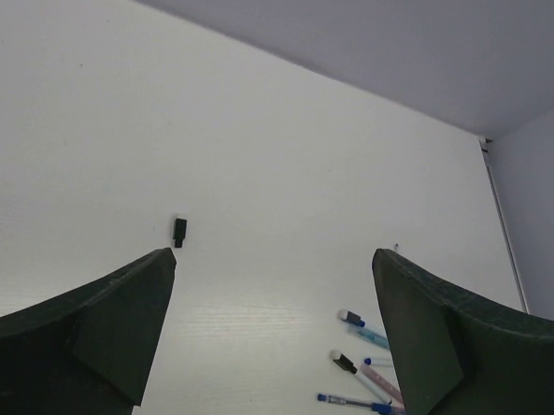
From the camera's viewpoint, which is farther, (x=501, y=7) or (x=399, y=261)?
(x=501, y=7)

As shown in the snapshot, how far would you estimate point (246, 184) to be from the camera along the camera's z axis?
1.651 ft

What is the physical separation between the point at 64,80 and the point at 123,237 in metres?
0.202

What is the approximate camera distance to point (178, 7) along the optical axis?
0.543 metres

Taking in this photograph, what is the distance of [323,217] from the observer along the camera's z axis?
1.794ft

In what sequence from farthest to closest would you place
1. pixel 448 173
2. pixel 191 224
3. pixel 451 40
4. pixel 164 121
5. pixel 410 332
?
pixel 448 173 > pixel 451 40 > pixel 164 121 > pixel 191 224 > pixel 410 332

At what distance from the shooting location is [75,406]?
3.24 inches

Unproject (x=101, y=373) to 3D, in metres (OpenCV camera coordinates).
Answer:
(-0.045, 0.043, 0.094)

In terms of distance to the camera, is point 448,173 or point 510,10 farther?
point 448,173

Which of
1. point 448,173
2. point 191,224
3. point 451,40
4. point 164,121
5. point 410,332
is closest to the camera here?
point 410,332

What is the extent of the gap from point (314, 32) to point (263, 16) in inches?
3.32

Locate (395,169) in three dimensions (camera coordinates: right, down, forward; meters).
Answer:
(0.218, -0.069, 0.665)

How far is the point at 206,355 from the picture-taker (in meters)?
0.400

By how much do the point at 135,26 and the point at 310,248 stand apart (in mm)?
390

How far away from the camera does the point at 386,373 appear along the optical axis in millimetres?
500

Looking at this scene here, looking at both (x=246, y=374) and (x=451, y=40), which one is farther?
(x=451, y=40)

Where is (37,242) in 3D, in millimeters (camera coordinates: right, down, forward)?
(-236, 35, 365)

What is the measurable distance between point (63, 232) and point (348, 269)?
0.364m

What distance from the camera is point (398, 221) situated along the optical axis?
24.38 inches

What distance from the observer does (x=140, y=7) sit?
52.5 cm

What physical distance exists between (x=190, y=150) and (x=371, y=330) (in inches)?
13.79

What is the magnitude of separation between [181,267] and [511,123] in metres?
0.803

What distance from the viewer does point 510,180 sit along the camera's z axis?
832 millimetres
